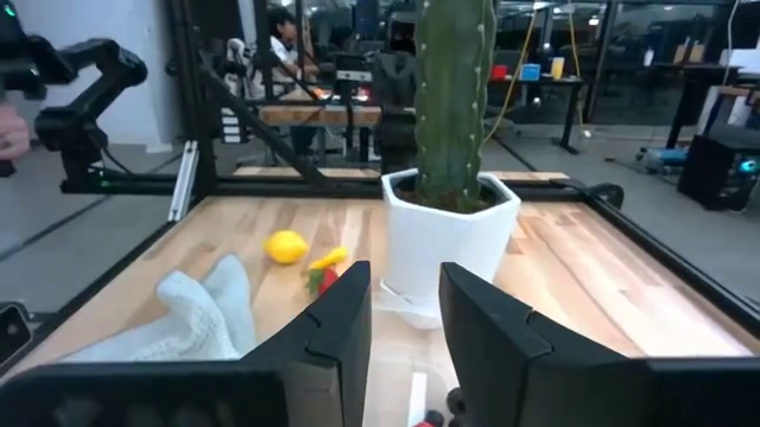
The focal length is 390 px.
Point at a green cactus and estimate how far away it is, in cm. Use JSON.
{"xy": [455, 36], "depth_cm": 32.3}
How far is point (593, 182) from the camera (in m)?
3.415
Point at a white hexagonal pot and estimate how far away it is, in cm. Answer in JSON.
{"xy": [436, 236], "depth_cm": 35.9}
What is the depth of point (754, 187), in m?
3.014
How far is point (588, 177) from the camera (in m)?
3.554
